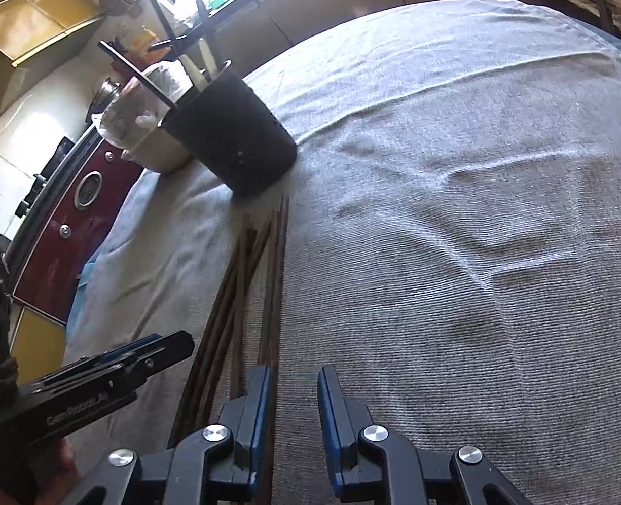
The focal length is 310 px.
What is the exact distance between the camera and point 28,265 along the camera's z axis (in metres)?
0.393

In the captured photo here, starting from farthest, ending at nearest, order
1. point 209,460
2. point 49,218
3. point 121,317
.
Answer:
point 49,218 → point 121,317 → point 209,460

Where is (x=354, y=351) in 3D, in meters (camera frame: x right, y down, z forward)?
(0.021, 0.047, 0.144)

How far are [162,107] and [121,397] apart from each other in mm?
388

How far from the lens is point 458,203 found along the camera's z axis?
6.16 inches

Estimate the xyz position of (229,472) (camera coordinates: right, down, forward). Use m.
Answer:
(-0.020, 0.055, 0.062)

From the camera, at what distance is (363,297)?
0.158 metres

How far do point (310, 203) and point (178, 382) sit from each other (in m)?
0.161

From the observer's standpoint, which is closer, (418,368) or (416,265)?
(418,368)

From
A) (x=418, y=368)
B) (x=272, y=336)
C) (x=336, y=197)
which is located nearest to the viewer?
(x=418, y=368)

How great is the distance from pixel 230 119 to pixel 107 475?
8.98 inches

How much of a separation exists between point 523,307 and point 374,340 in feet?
0.239

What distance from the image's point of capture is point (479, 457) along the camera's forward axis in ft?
0.193

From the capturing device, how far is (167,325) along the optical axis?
0.240 metres

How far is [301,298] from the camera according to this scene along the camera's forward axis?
178 millimetres

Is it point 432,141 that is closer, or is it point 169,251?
point 432,141

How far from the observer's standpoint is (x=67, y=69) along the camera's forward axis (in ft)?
3.541

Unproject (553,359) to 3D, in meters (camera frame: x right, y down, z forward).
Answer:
(0.100, 0.039, 0.092)

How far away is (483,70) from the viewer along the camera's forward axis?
0.206 meters

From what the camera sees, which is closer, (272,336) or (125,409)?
(272,336)

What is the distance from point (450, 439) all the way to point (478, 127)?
186 millimetres

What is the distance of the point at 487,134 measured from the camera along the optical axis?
17.0 cm

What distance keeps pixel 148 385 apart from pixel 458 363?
22.8cm
